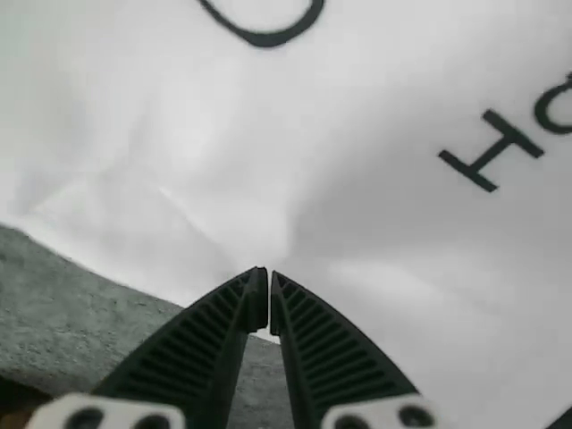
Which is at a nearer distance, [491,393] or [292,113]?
[292,113]

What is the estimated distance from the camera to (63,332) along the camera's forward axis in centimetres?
20.3

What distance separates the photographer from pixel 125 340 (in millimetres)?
199

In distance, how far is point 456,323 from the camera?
0.519ft

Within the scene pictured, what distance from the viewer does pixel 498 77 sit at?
0.100m

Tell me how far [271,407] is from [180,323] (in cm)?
14.4

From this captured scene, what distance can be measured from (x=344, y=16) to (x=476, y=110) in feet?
0.138

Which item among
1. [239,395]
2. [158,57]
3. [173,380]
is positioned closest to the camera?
[173,380]

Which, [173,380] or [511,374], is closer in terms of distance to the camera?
[173,380]

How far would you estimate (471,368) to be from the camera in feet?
0.573

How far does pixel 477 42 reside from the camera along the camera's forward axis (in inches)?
3.76

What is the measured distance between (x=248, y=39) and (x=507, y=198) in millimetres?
87

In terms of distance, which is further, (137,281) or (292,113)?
(137,281)

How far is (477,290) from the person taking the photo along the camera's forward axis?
14.6 centimetres

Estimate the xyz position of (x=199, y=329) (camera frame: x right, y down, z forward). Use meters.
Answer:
(-0.023, 0.028, 0.099)

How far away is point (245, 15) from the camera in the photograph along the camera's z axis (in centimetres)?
9.8

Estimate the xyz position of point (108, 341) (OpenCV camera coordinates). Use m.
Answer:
(-0.093, 0.063, 0.202)

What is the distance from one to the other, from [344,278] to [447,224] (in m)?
0.039

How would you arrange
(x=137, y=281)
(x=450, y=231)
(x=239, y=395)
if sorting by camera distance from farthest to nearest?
(x=239, y=395), (x=137, y=281), (x=450, y=231)

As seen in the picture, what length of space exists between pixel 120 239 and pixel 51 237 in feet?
0.085

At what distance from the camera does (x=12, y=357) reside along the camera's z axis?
0.755 ft

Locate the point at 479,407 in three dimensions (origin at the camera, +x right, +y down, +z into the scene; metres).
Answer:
(0.087, 0.091, 0.191)
